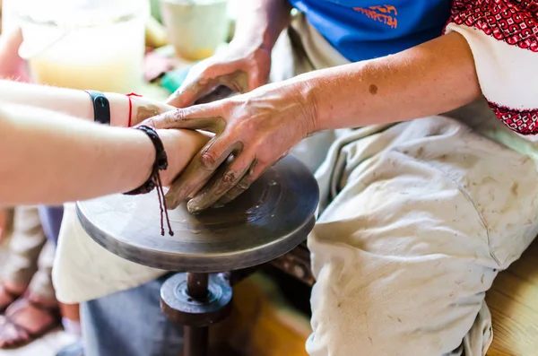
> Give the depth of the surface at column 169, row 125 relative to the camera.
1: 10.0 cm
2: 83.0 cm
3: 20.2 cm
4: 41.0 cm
2
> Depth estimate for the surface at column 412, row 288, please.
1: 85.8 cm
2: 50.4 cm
1
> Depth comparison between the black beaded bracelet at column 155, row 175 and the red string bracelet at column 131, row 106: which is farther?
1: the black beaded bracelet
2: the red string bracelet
2
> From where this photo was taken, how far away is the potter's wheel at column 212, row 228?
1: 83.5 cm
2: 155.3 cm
1
